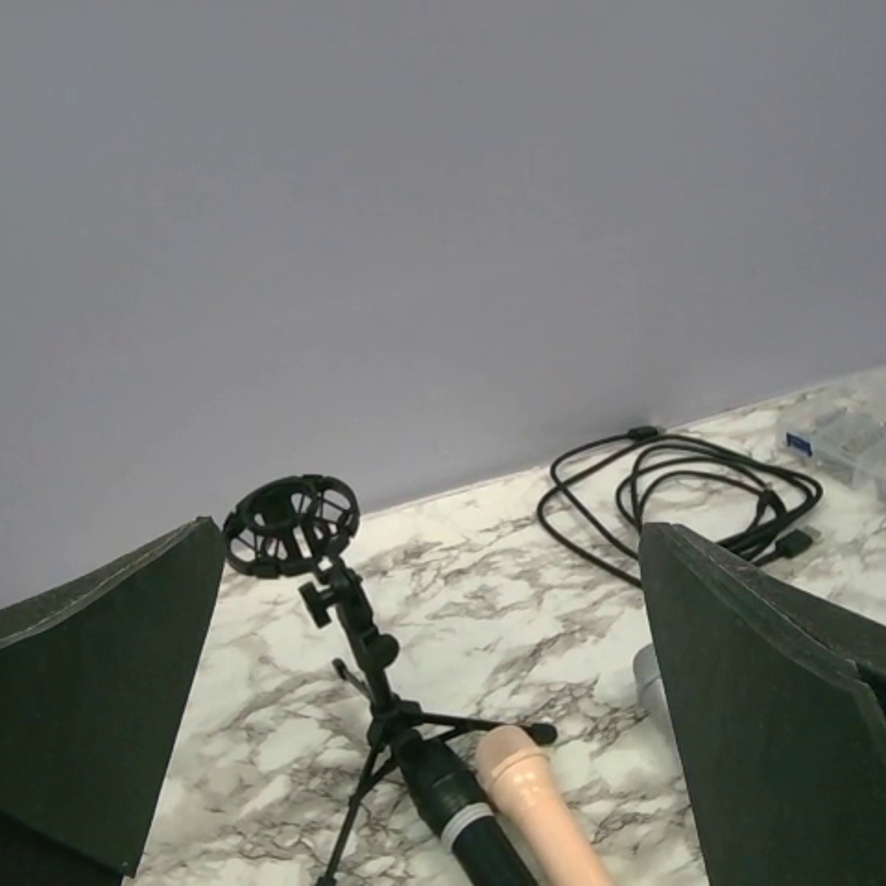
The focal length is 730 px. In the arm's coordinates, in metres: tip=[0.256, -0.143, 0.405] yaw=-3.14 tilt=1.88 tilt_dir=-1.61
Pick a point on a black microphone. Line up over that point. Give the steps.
Black microphone: at (458, 809)
Going straight down, the gripper lands: below the picture
Gap right in the picture ≈ -0.041 m
Gap up in the picture ≈ 0.150 m
Picture right, in the arm's axes = (cos(yaw), sin(yaw)) = (cos(-3.14), sin(-3.14)) = (-1.000, -0.002)
Picture up, in the arm's axes = (-sin(yaw), cos(yaw)) = (0.002, -1.000)
Move = gap right * picture right + gap up * picture up = -0.041 * (-1.000, -0.002) + 0.150 * (0.002, -1.000) = (0.041, -0.150) m
New position = tip + move = (0.256, -0.143) + (0.041, -0.150) = (0.297, -0.293) m
Distance to move = sqrt(0.041^2 + (-0.150)^2) = 0.156 m
Lined up before moving (within 0.02 m)? 0.156 >= 0.02, so no
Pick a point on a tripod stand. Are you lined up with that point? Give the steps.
Tripod stand: at (366, 648)
Going straight down, the gripper lands: below the picture
Gap right in the picture ≈ -0.085 m
Gap up in the picture ≈ 0.195 m
Picture right, in the arm's axes = (cos(yaw), sin(yaw)) = (cos(-3.14), sin(-3.14)) = (-1.000, -0.002)
Picture up, in the arm's axes = (-sin(yaw), cos(yaw)) = (0.002, -1.000)
Move = gap right * picture right + gap up * picture up = -0.085 * (-1.000, -0.002) + 0.195 * (0.002, -1.000) = (0.085, -0.195) m
New position = tip + move = (0.256, -0.143) + (0.085, -0.195) = (0.341, -0.338) m
Distance to move = sqrt(0.085^2 + (-0.195)^2) = 0.213 m
Lined up (within 0.02 m)? 0.213 >= 0.02, so no
